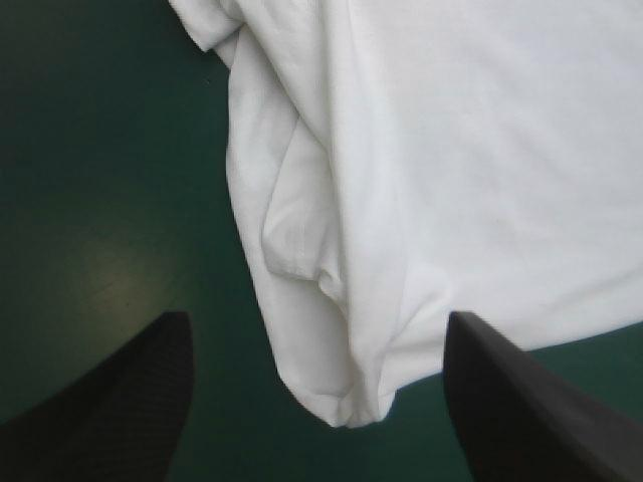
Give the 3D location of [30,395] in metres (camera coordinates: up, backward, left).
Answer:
(-0.099, -0.277, 0.158)

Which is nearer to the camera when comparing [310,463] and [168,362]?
[168,362]

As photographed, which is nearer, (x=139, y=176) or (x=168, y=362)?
(x=168, y=362)

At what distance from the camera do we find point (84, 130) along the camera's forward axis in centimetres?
26.6

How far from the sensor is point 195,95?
10.42 inches

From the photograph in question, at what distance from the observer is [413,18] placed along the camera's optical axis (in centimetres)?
25.8

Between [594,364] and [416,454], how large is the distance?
110 millimetres

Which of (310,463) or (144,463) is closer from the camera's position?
(144,463)

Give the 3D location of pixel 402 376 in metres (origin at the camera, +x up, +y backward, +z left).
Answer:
(-0.087, -0.272, -0.046)

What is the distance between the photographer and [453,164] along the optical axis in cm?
26.5

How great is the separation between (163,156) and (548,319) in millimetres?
225

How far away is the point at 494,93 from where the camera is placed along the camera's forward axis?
26.2 centimetres

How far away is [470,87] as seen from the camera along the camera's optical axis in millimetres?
262

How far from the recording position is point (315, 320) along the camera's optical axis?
0.895 feet

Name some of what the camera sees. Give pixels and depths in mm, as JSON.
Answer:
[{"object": "sleeve", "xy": [302, 332], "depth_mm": 273}]

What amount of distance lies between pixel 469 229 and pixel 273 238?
105 millimetres

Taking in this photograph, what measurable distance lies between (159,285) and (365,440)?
143 mm

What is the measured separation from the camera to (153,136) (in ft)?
0.873
